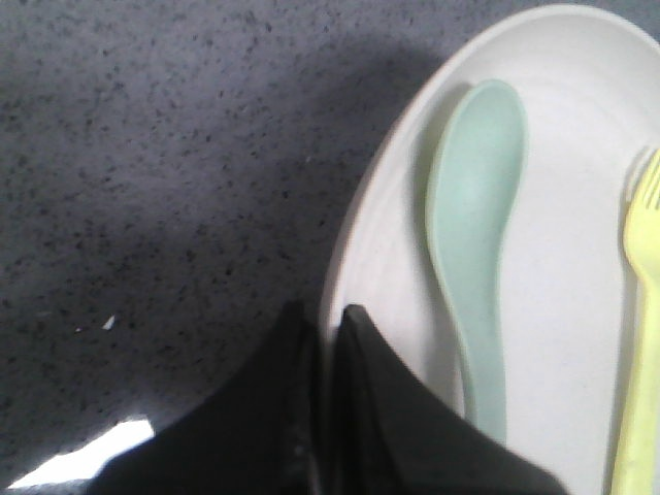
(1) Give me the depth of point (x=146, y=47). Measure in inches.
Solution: I'd say 7.4 in.
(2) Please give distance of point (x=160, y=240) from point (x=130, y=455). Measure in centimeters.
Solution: ~12.5 cm
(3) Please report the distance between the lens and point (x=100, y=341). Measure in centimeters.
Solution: Roughly 16.7 cm from the viewpoint.
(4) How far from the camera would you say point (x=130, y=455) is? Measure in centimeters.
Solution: About 6.2 cm.
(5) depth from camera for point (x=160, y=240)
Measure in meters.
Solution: 0.180 m from the camera.
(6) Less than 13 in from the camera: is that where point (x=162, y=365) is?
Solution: Yes.
